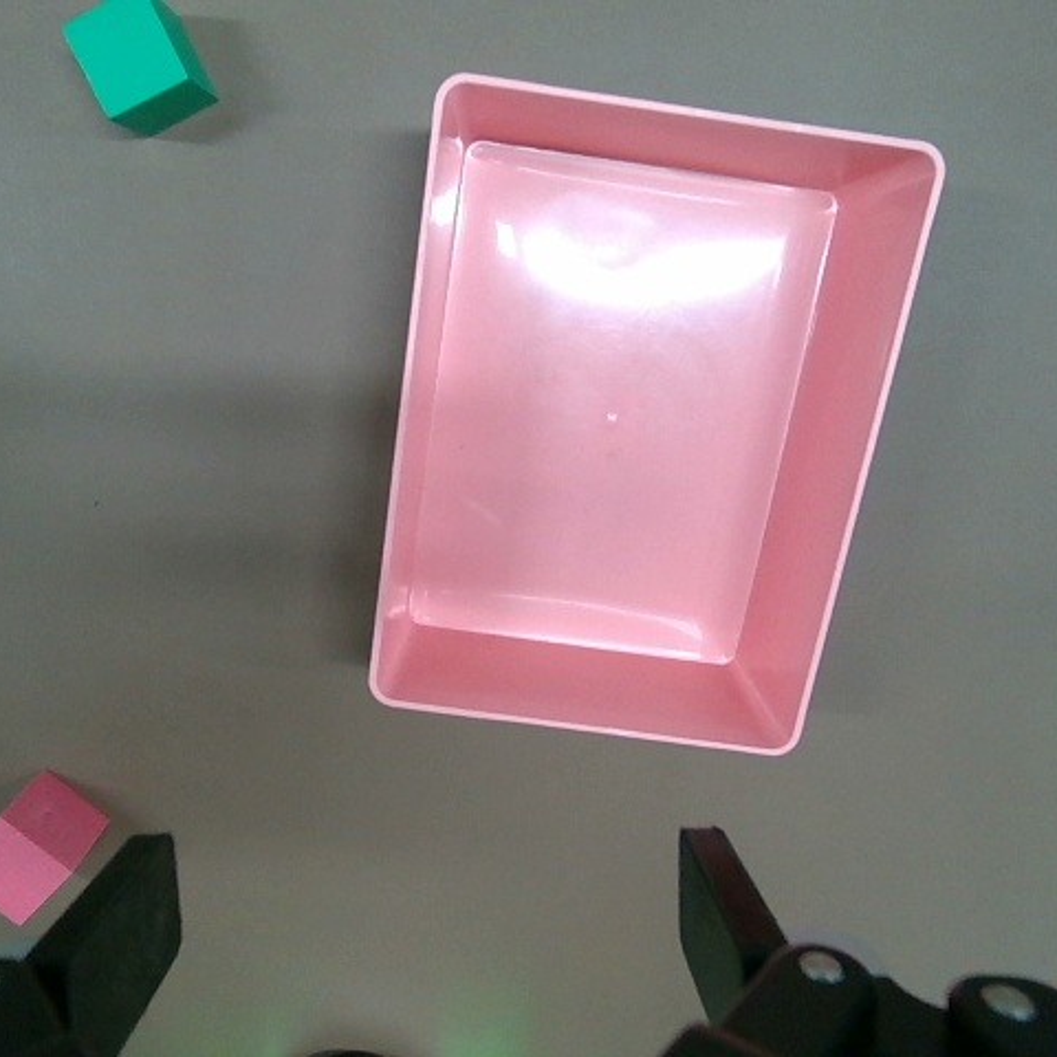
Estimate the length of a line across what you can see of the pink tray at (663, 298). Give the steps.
Real span ≈ 31.9 cm
Edges: (601, 729), (693, 110)
Span in pixels = sqrt((693 - 601)^2 + (729 - 110)^2) = 626 px
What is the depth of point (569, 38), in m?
0.47
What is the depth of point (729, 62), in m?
0.47
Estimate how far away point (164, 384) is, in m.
0.52
